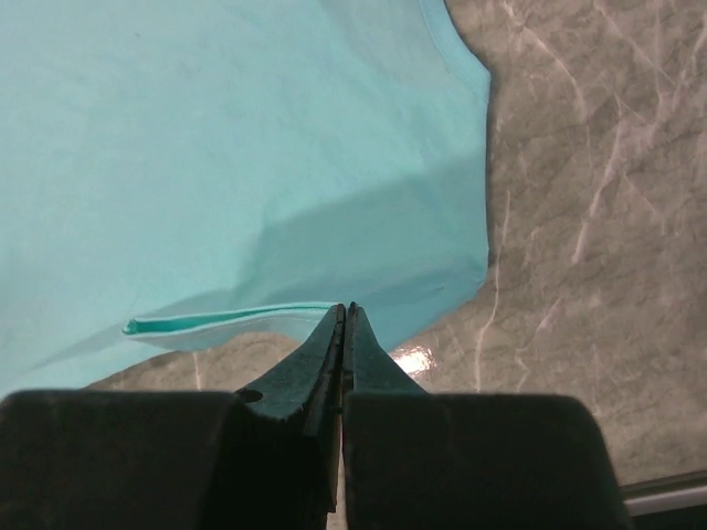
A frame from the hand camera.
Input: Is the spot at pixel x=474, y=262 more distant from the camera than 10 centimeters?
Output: yes
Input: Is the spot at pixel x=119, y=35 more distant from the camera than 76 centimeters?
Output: no
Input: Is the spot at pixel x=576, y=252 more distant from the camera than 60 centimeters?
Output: no
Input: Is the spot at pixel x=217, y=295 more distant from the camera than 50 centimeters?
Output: no
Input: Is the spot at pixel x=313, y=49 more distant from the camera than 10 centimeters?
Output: yes
